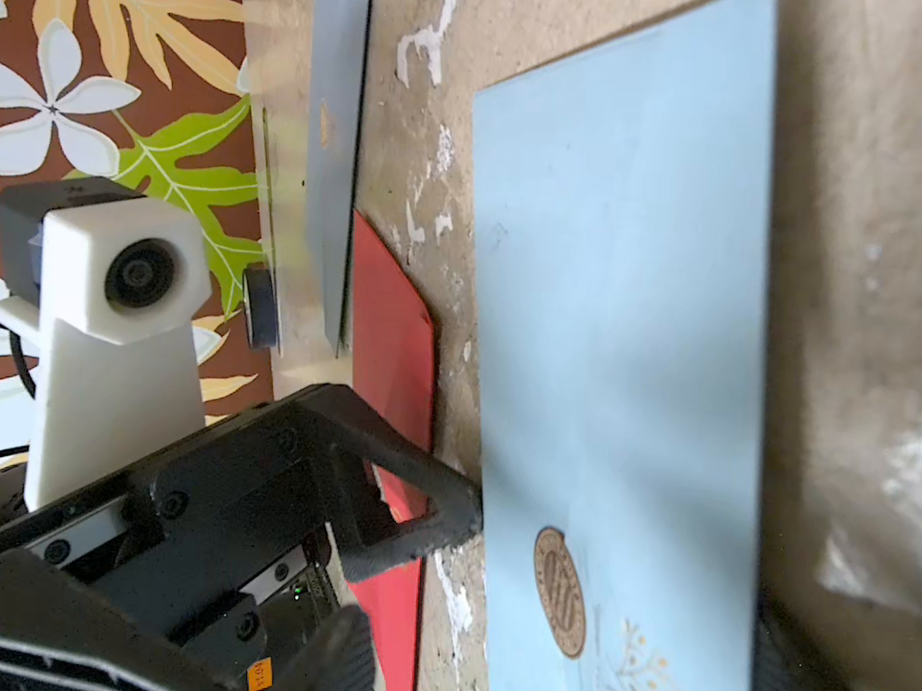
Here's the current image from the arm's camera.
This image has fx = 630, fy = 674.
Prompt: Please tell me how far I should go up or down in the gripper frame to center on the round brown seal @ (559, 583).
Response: You'd move 5 cm down.

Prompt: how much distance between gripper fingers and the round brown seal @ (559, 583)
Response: It's 7 cm.

